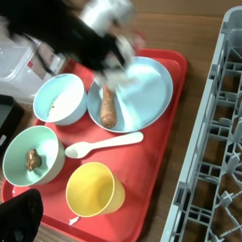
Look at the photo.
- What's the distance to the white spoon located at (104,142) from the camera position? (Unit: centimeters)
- Approximately 43 centimeters.
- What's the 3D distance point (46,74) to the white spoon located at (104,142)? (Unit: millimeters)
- Approximately 243 millimeters.
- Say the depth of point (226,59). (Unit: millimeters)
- Approximately 415 millimeters.
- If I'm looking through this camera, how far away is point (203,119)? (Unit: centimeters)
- Approximately 30 centimeters.
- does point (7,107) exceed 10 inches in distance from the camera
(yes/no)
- Yes.
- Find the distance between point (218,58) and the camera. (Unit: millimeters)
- Approximately 328 millimeters.
